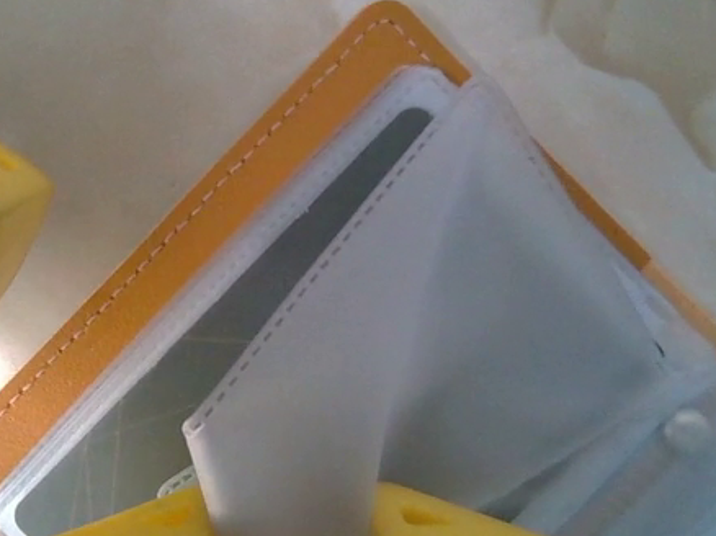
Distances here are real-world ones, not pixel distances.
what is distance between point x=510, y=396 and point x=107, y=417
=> 0.061 m
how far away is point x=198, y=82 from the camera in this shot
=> 0.105 m
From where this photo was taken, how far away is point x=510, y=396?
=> 0.091 m
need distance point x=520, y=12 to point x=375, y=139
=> 0.036 m
